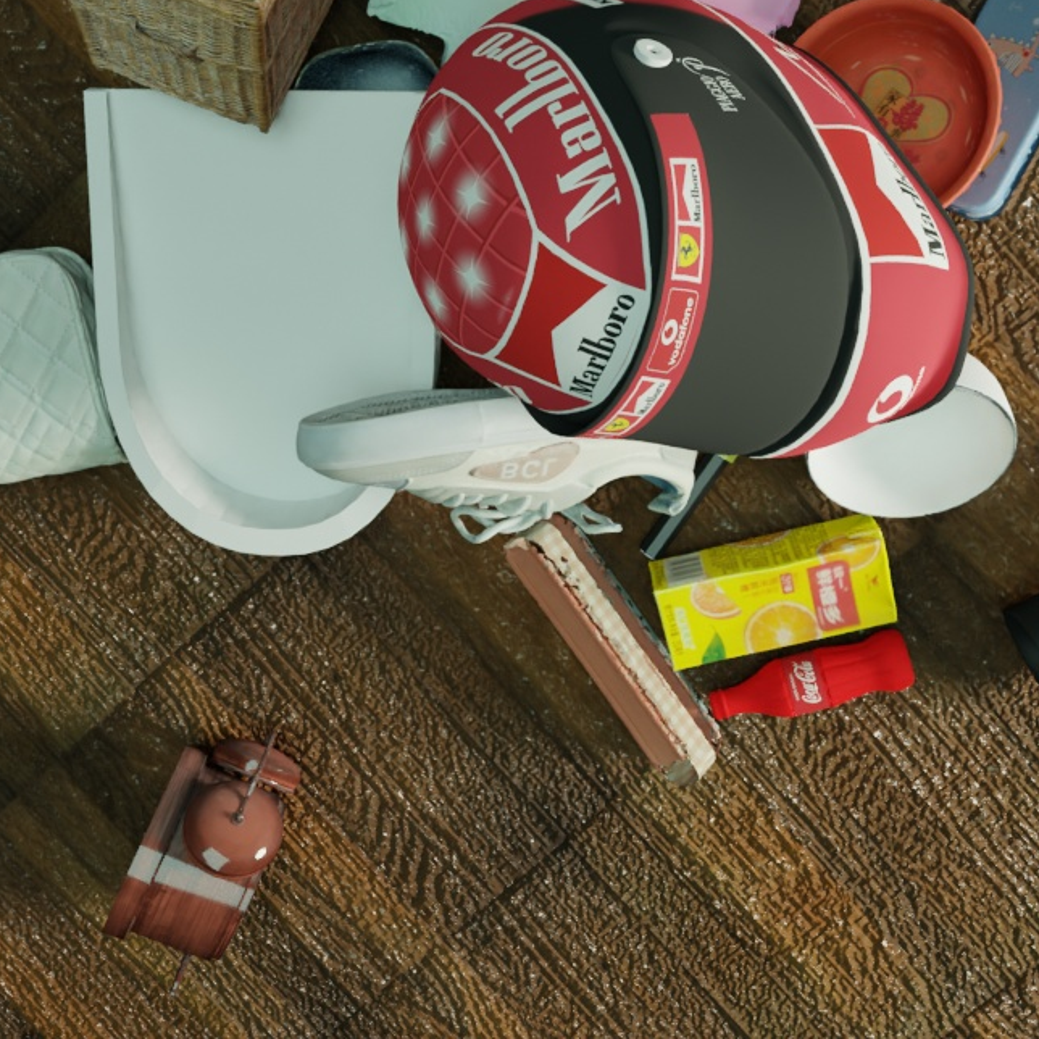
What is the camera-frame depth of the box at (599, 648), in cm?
89.3
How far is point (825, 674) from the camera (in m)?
0.863
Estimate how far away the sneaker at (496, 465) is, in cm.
81.2
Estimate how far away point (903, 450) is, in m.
0.797
